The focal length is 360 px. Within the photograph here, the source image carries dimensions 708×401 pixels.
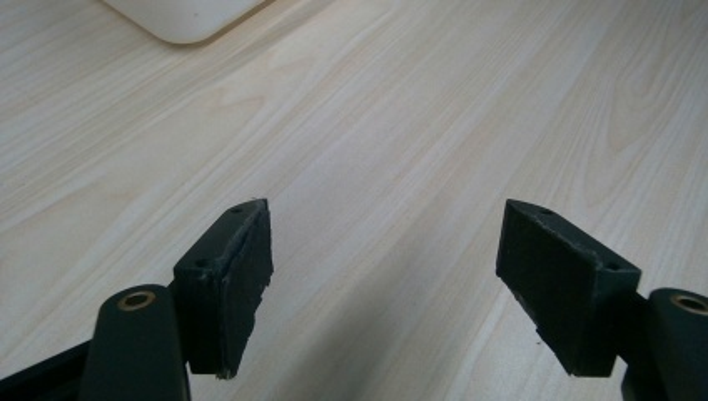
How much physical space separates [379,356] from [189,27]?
19.3cm

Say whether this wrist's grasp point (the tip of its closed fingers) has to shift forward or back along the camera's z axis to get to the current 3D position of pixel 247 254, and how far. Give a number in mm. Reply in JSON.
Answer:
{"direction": "back", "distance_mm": 31}

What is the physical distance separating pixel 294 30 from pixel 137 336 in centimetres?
21.0

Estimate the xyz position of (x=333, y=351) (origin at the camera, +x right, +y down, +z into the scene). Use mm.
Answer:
(-8, 58, 140)

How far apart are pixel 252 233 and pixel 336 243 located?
2.96 inches

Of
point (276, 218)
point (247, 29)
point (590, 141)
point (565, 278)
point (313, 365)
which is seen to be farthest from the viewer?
point (247, 29)

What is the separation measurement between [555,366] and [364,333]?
0.076 m

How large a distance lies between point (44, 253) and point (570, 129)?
0.861 feet

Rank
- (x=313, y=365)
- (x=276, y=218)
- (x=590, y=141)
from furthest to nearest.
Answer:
(x=590, y=141)
(x=276, y=218)
(x=313, y=365)

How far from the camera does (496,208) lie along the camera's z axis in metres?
0.175

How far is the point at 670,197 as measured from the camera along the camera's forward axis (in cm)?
18.4

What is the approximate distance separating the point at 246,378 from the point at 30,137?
15.8cm

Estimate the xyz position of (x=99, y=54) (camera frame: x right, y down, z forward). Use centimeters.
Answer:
(-14.5, -8.3, 20.4)

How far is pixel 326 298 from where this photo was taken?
0.489ft

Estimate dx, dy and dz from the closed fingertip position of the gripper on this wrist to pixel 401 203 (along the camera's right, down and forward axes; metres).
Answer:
(0.013, -0.006, 0.059)

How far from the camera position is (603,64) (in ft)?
0.753

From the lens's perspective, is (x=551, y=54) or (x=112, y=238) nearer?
(x=112, y=238)

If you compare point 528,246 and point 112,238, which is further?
point 112,238

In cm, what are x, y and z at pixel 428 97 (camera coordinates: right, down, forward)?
(4.2, -5.9, 20.6)

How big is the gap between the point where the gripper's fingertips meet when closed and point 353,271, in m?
0.048

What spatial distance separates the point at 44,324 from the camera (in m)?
0.137

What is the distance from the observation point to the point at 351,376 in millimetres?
136

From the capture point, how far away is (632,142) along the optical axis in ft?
0.657

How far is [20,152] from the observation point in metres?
0.171

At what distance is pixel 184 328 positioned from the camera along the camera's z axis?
0.230 feet

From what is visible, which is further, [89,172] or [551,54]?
[551,54]

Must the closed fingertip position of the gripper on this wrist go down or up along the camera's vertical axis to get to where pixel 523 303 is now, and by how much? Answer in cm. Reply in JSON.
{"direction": "down", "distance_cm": 1.8}
